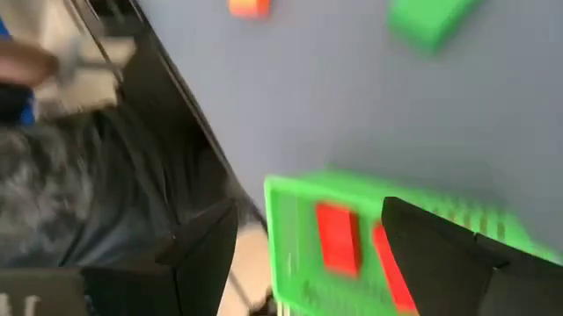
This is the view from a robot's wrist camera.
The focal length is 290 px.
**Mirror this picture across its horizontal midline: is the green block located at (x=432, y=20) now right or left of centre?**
right

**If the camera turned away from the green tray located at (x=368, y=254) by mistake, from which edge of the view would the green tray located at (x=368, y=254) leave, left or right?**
right

